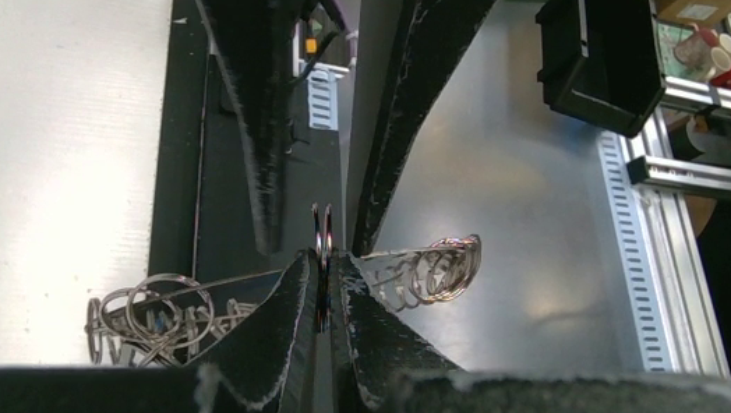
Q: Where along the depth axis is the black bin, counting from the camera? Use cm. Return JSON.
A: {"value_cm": 78.4}
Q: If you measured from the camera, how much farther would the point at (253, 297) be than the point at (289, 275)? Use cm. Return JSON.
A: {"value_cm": 36.9}
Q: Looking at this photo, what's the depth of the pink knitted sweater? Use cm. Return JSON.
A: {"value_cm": null}
